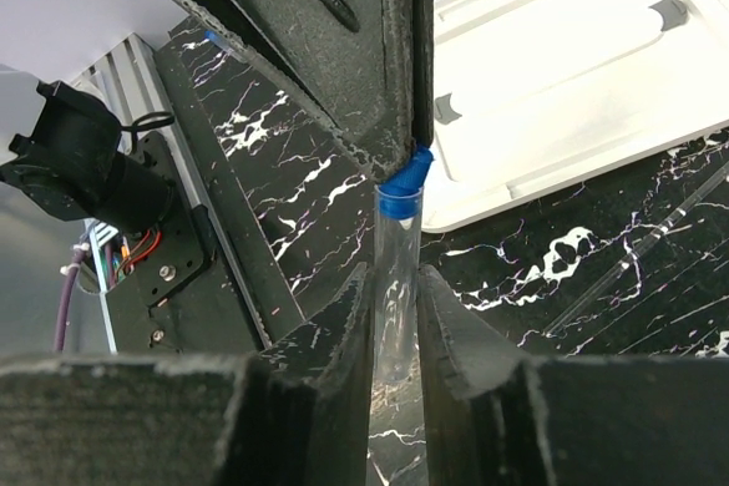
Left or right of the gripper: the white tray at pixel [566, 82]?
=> right
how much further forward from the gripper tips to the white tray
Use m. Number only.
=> 0.235
